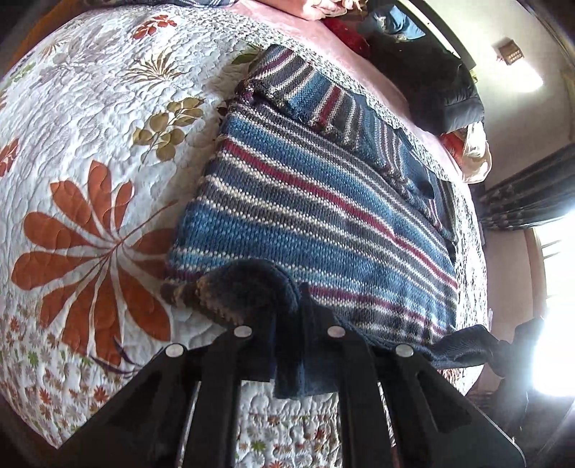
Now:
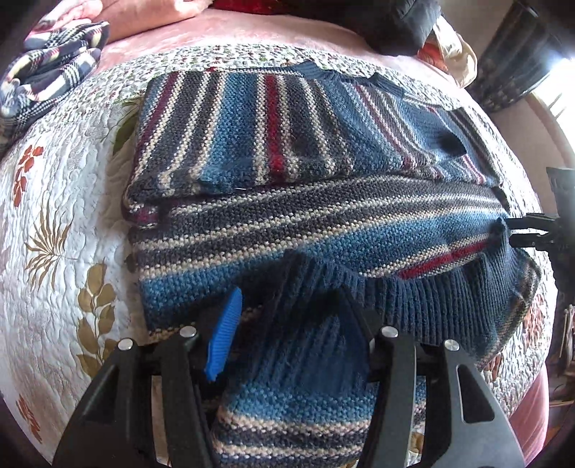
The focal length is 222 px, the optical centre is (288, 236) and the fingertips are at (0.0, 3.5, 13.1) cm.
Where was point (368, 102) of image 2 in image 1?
[383, 133]
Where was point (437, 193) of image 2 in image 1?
[400, 202]
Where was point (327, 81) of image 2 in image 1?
[367, 110]
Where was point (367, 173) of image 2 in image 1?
[363, 157]
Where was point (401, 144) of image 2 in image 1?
[390, 161]
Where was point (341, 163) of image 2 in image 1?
[352, 142]
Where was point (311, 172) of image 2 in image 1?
[336, 135]
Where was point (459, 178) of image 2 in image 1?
[420, 208]
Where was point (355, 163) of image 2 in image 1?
[359, 147]
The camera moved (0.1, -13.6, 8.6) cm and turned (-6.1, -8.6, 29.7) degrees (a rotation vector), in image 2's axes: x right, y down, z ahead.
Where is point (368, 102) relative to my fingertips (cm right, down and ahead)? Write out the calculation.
In image 1: (383, 133)
Lens distortion: too large to triangulate
Depth ≈ 20.9 cm
Right of the camera ≈ 9.2 cm
Down from the camera ≈ -15.5 cm
From the fingertips = (right, down, depth) - fingertips = (9.2, -15.5, 20.9) - (0.0, 3.5, 13.1) = (9.2, -19.0, 7.8) cm
Is that point where the fingertips would close? no
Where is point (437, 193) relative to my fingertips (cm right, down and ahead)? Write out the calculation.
In image 1: (400, 202)
Lens distortion: too large to triangulate
Depth ≈ 20.5 cm
Right of the camera ≈ 16.8 cm
Down from the camera ≈ -4.9 cm
From the fingertips = (right, down, depth) - fingertips = (16.8, -4.9, 20.5) - (0.0, 3.5, 13.1) = (16.8, -8.4, 7.4) cm
Is that point where the fingertips would close? no
